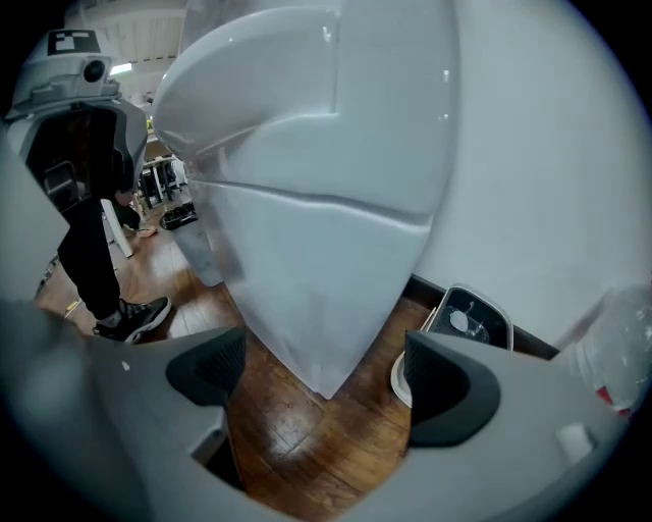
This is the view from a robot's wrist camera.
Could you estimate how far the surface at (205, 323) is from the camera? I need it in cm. 36.9 centimeters
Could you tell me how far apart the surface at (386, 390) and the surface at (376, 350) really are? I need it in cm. 9.7 centimeters
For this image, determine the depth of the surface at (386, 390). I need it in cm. 25.2 centimeters
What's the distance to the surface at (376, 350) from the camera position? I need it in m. 0.330 meters
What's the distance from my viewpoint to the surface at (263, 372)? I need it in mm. 281 millimeters
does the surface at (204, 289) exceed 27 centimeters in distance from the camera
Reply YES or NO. YES
